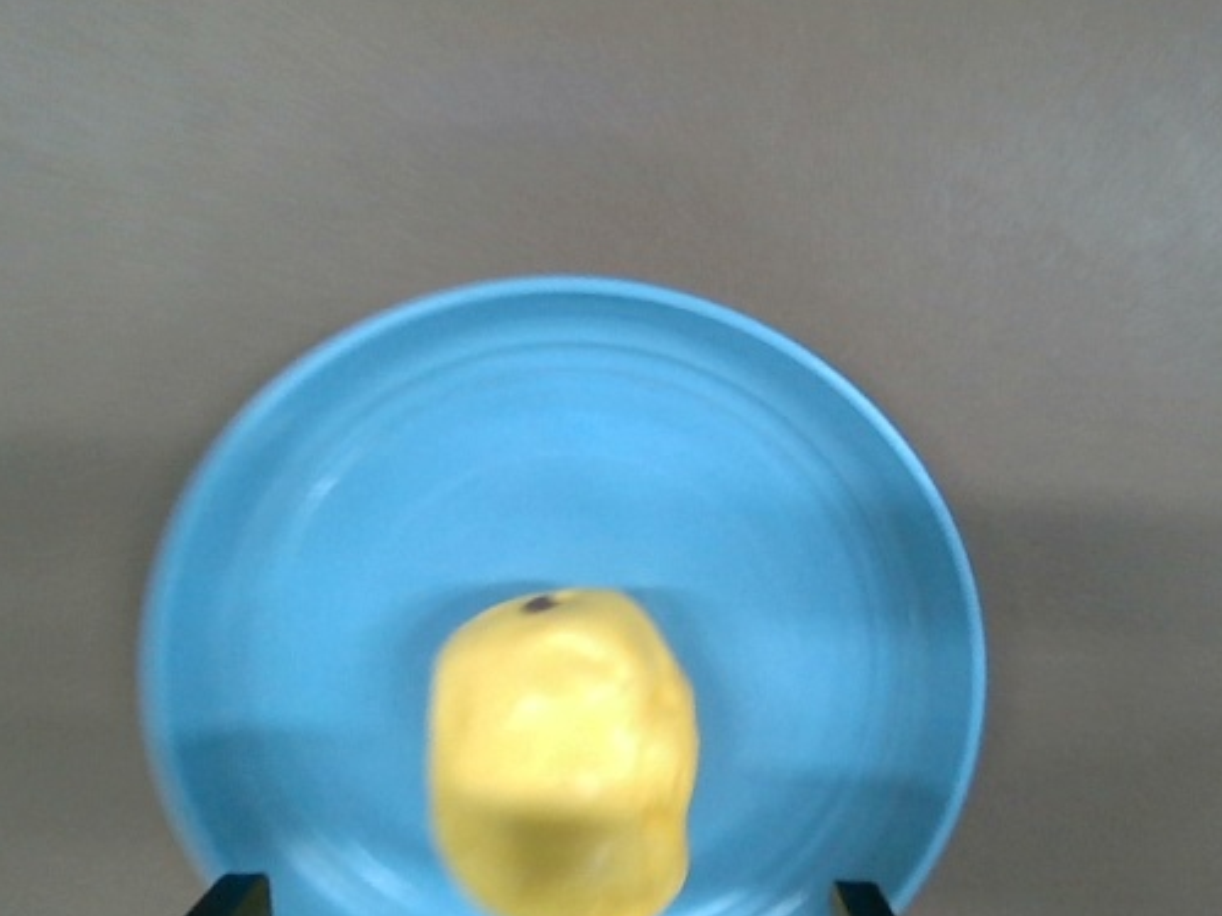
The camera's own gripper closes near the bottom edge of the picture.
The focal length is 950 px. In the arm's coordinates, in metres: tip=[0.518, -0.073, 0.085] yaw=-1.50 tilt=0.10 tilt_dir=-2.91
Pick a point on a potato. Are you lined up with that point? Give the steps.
Potato: pixel (564, 767)
Spot straight below the gripper: (565, 802)
Gap right in the picture ≈ 0.000 m
Gap up in the picture ≈ 0.008 m
Picture right, in the arm's axes = (cos(yaw), sin(yaw)) = (cos(-1.50), sin(-1.50)) = (0.071, -0.997)
Picture up, in the arm's axes = (-sin(yaw), cos(yaw)) = (0.997, 0.071)
Move = gap right × picture right + gap up × picture up = 0.000 × (0.071, -0.997) + 0.008 × (0.997, 0.071) = (0.008, 0.001) m
Goal = tip + move = (0.518, -0.073) + (0.008, 0.001) = (0.526, -0.072) m
Length of the move = √(0.008² + 0.001²) = 0.008 m
Lined up (within 0.02 m)? 0.008 < 0.02, so yes
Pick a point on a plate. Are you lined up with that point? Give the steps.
Plate: pixel (811, 530)
Spot straight below the gripper: (565, 802)
Gap right in the picture ≈ 0.061 m
Gap up in the picture ≈ 0.050 m
Picture right, in the arm's axes = (cos(yaw), sin(yaw)) = (cos(-1.50), sin(-1.50)) = (0.071, -0.997)
Picture up, in the arm's axes = (-sin(yaw), cos(yaw)) = (0.997, 0.071)
Move = gap right × picture right + gap up × picture up = 0.061 × (0.071, -0.997) + 0.050 × (0.997, 0.071) = (0.054, -0.057) m
Goal = tip + move = (0.518, -0.073) + (0.054, -0.057) = (0.572, -0.130) m
Length of the move = √(0.054² + (-0.057)²) = 0.079 m
Lined up (within 0.02 m)? 0.079 ≥ 0.02, so no
